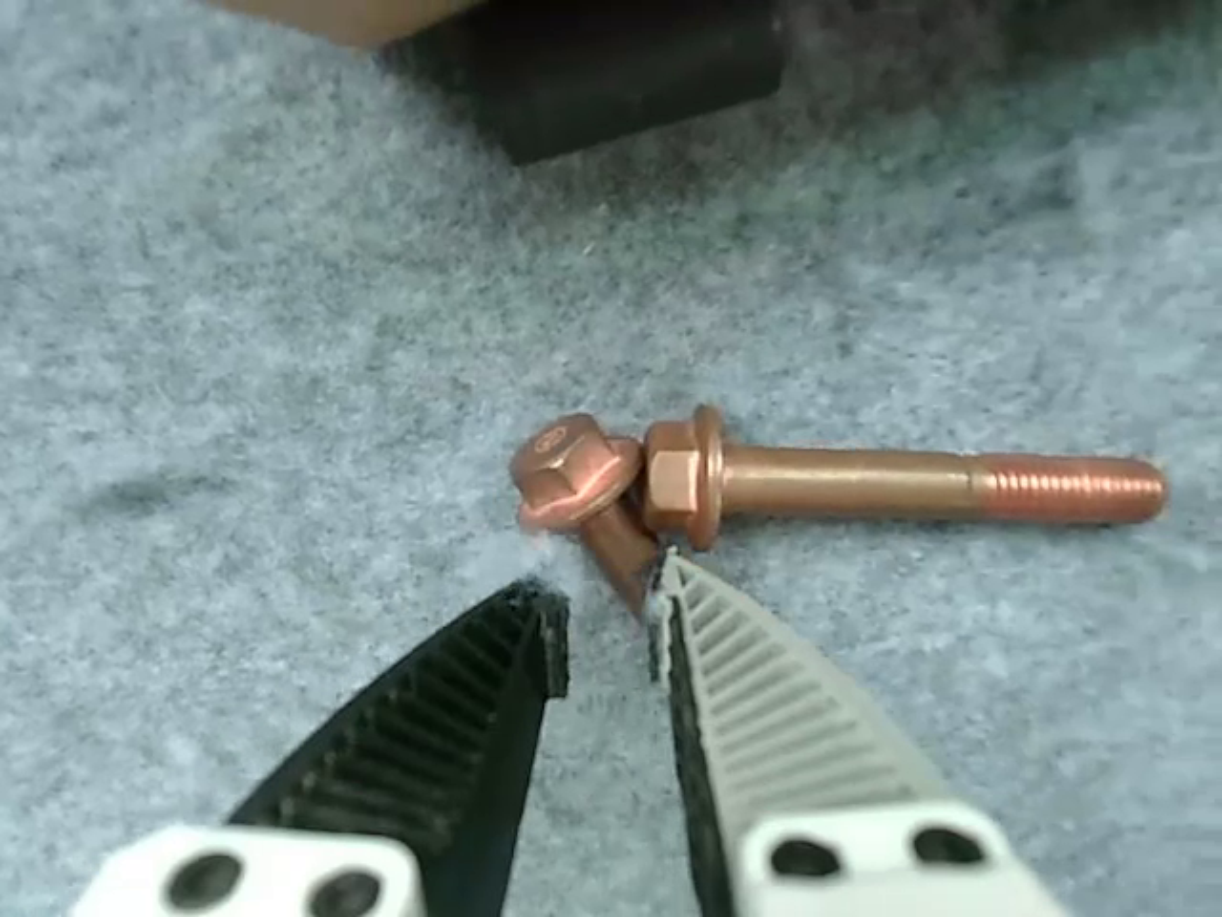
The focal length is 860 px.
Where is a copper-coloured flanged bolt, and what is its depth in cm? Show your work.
Location: (707, 478)
Opposite edges: (648, 477), (1163, 477)
Size in pixels = 1163 − 648 = 515 px
Real size ≈ 7.5 cm
Depth = focal length × real size / size in pixels = 860 × 7.5 / 515 = 12.5 cm
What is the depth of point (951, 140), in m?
0.114
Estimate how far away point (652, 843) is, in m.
0.156
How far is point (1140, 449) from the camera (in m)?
0.128
